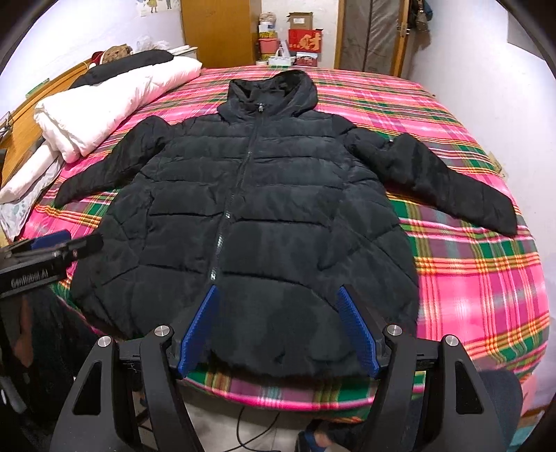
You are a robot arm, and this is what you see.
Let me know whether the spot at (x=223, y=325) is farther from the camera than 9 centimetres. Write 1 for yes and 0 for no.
1
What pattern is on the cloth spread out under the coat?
Colourful plaid stripes
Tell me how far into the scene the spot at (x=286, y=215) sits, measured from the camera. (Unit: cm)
28.2
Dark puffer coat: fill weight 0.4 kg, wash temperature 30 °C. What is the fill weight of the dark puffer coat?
The fill weight of the dark puffer coat is 0.4 kg.
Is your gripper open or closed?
Open
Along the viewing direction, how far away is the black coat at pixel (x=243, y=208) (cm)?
29.4
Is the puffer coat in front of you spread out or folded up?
The coat is spread out flat with its sleeves out to the sides.
